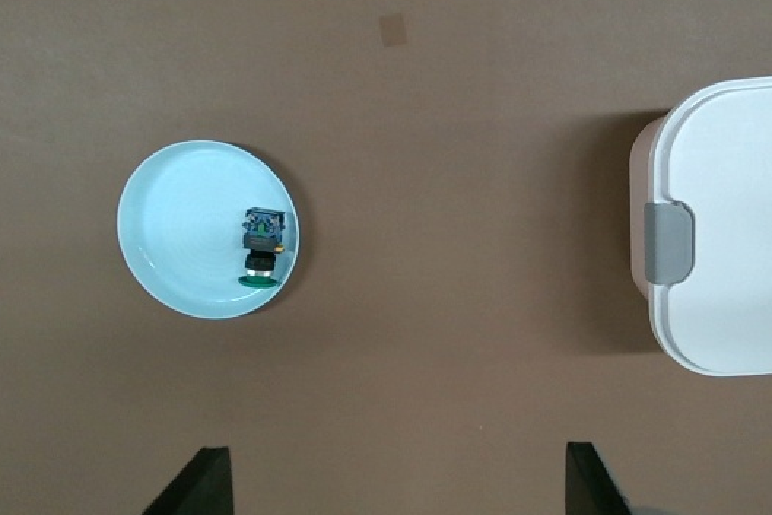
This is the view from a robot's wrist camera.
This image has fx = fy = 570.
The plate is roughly 0.19 metres across.
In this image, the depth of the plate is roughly 0.58 metres.
